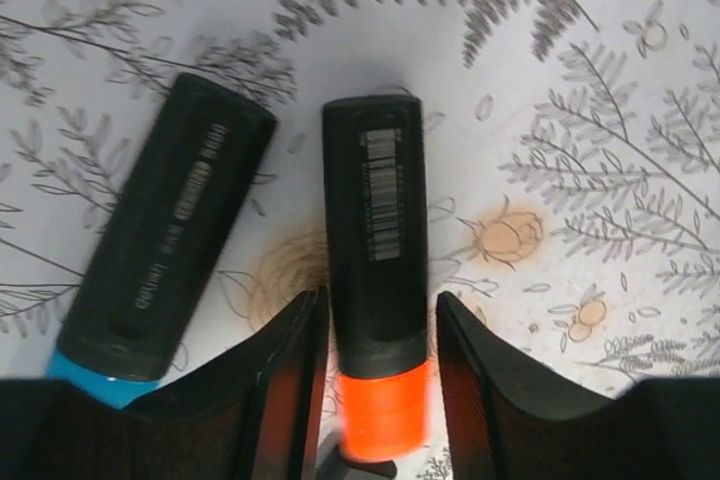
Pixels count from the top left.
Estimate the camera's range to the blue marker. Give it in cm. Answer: 11.9 cm
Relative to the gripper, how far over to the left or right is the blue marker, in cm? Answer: 4.6 cm left
